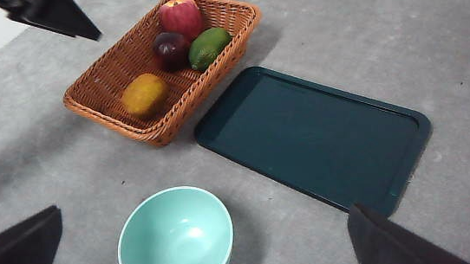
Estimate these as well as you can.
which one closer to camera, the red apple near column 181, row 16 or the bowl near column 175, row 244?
The bowl
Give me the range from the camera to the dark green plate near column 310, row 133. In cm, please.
About 49.9 cm
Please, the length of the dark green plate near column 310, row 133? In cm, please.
About 26.9 cm
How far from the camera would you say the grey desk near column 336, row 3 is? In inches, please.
About 26.1 in
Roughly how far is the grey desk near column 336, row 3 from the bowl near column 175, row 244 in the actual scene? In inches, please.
About 18.9 in
